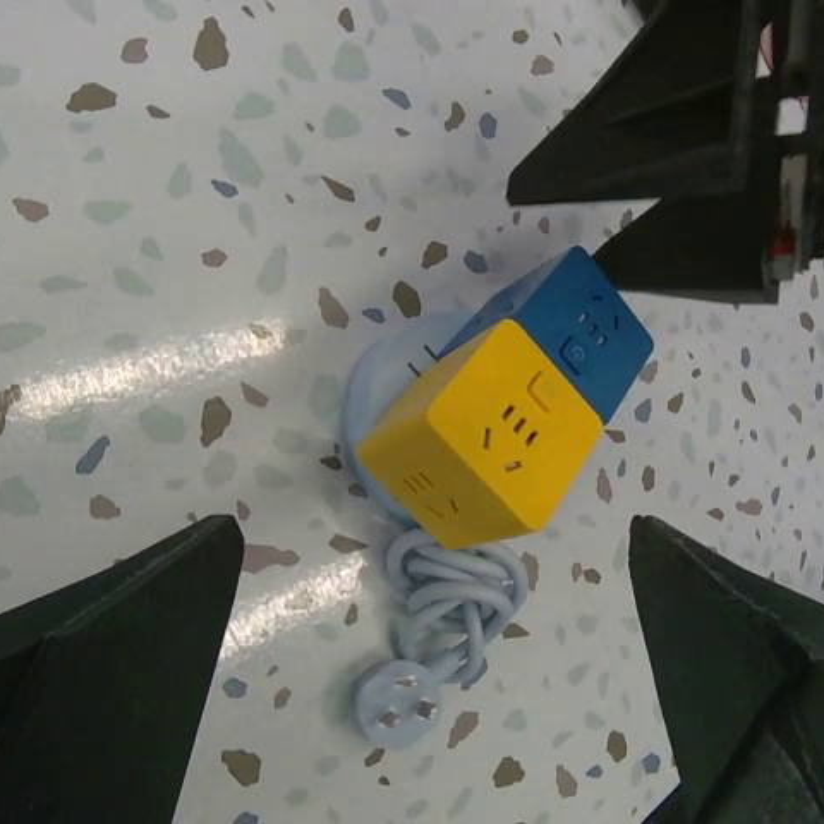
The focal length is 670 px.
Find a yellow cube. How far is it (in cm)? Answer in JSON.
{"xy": [483, 445], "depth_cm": 22.6}
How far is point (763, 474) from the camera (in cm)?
48.6
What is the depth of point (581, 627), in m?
0.374
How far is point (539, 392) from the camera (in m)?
0.246
